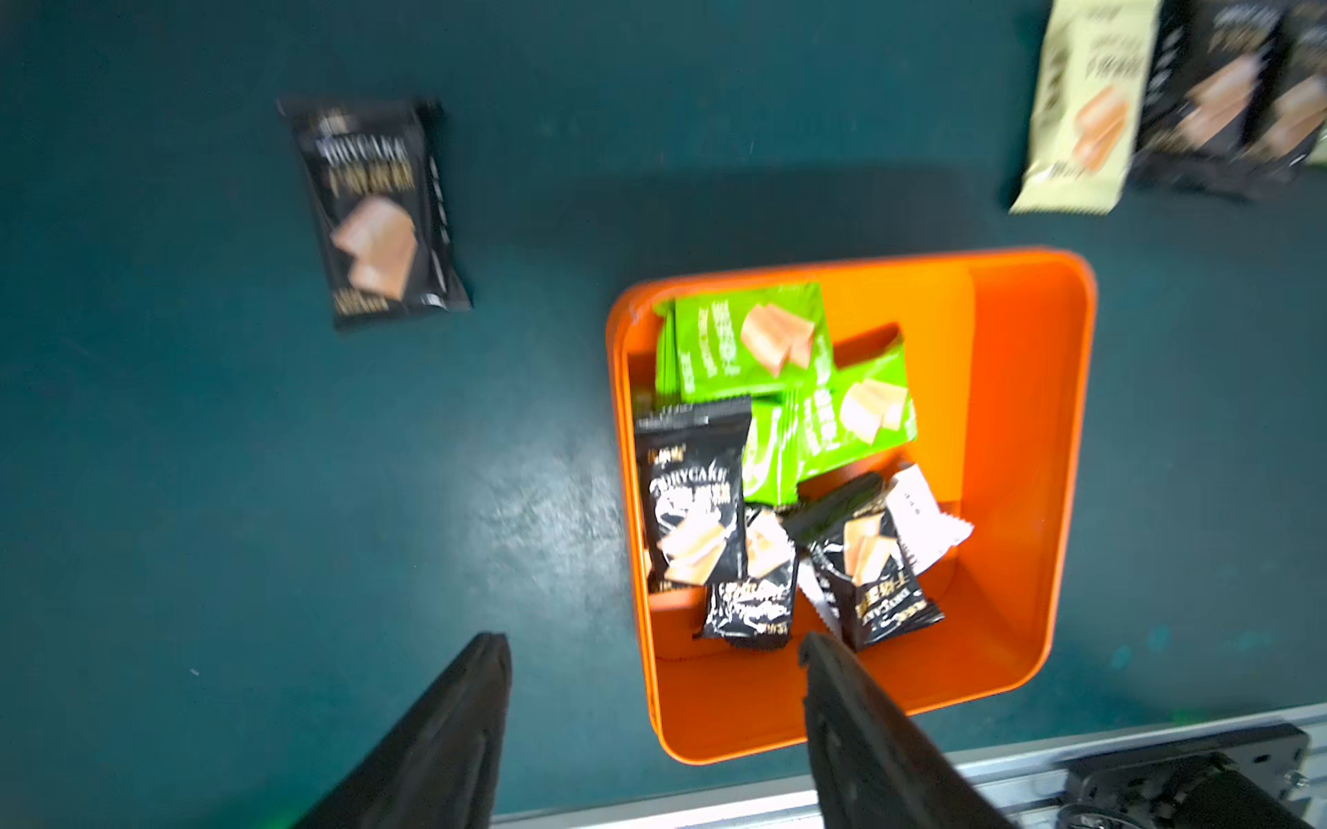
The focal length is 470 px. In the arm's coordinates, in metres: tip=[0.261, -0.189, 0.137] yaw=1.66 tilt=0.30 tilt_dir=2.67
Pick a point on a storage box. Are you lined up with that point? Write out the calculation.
Storage box: pixel (992, 318)
Going straight down, the gripper lands at: (622, 503)
Offset right in the image ≈ 0.179 m
Offset up in the image ≈ 0.058 m
Image right, in the arm's axes = (cos(yaw), sin(yaw)) = (cos(1.66), sin(1.66)) = (-0.089, 0.996)
Image up, in the arm's axes = (-sin(yaw), cos(yaw)) = (-0.996, -0.089)
Move = offset right * image right + offset up * image up = 0.179 * (-0.089, 0.996) + 0.058 * (-0.996, -0.089) = (-0.074, 0.173) m
Target = tip + move = (0.261, -0.189) + (-0.074, 0.173) = (0.187, -0.016) m
Distance to move = sqrt((-0.074)^2 + 0.173^2) = 0.188 m
Lined up (within 0.02 m)? 0.188 >= 0.02, so no
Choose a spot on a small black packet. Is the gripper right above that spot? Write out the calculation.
Small black packet: pixel (748, 608)
Going straight down, the gripper lands at: (622, 503)
Offset right in the image ≈ 0.061 m
Offset up in the image ≈ -0.068 m
Image right, in the arm's axes = (cos(yaw), sin(yaw)) = (cos(1.66), sin(1.66)) = (-0.089, 0.996)
Image up, in the arm's axes = (-sin(yaw), cos(yaw)) = (-0.996, -0.089)
Move = offset right * image right + offset up * image up = 0.061 * (-0.089, 0.996) + (-0.068) * (-0.996, -0.089) = (0.062, 0.067) m
Target = tip + move = (0.261, -0.189) + (0.062, 0.067) = (0.323, -0.122) m
Distance to move = sqrt(0.062^2 + 0.067^2) = 0.091 m
Lined up (within 0.02 m)? 0.091 >= 0.02, so no
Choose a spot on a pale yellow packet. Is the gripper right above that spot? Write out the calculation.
Pale yellow packet: pixel (1099, 32)
Going straight down, the gripper lands at: (622, 503)
Offset right in the image ≈ 0.207 m
Offset up in the image ≈ 0.169 m
Image right, in the arm's axes = (cos(yaw), sin(yaw)) = (cos(1.66), sin(1.66)) = (-0.089, 0.996)
Image up, in the arm's axes = (-sin(yaw), cos(yaw)) = (-0.996, -0.089)
Move = offset right * image right + offset up * image up = 0.207 * (-0.089, 0.996) + 0.169 * (-0.996, -0.089) = (-0.187, 0.191) m
Target = tip + move = (0.261, -0.189) + (-0.187, 0.191) = (0.074, 0.002) m
Distance to move = sqrt((-0.187)^2 + 0.191^2) = 0.267 m
Lined up (within 0.02 m)? 0.267 >= 0.02, so no
